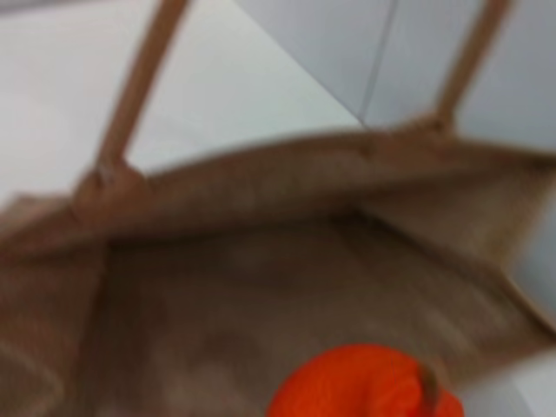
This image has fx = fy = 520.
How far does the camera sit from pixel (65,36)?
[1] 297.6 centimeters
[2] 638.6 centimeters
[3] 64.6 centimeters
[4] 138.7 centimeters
3

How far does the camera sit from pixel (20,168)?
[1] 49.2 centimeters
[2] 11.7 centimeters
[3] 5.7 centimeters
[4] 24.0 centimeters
1

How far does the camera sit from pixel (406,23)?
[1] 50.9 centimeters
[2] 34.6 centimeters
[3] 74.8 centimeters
1

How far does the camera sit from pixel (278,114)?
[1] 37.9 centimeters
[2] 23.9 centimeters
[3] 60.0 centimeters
3

